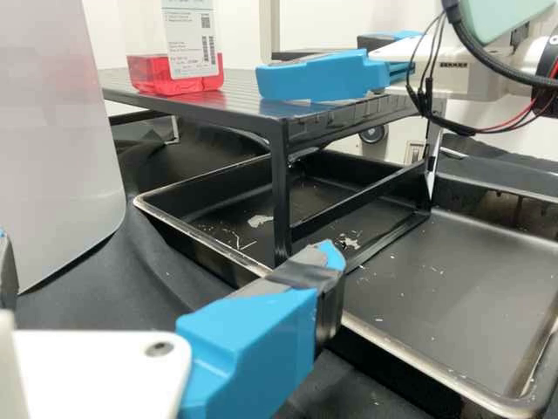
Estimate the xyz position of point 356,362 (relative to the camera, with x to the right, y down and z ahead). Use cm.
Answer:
(4.5, 8.6, 22.4)

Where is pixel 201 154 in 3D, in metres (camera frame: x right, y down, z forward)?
(-0.125, -0.094, 0.645)

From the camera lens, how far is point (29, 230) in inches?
11.68

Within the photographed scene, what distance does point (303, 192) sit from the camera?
495 mm

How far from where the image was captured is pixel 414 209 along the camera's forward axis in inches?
17.26

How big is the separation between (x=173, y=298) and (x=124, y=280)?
0.057 metres

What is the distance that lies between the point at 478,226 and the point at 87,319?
14.24 inches

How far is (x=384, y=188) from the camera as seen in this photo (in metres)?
0.345

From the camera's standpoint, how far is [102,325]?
274mm

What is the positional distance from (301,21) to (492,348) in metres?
0.614

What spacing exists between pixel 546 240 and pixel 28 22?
1.503ft

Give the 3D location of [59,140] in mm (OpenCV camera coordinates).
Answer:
(-170, -55, 309)

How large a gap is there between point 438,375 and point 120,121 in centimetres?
67.7

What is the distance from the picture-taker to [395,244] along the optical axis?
370 mm

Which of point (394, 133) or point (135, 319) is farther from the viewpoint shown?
point (394, 133)

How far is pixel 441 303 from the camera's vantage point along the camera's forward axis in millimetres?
294

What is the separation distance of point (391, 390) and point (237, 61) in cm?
77.7

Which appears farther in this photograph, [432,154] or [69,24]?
[432,154]

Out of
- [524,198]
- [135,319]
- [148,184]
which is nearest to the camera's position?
[135,319]

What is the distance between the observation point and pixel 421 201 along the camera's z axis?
42.6 centimetres

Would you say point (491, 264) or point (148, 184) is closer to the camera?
point (491, 264)

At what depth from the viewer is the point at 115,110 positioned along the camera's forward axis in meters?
0.720

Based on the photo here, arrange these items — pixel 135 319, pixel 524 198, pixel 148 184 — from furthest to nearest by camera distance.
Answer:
pixel 148 184
pixel 524 198
pixel 135 319
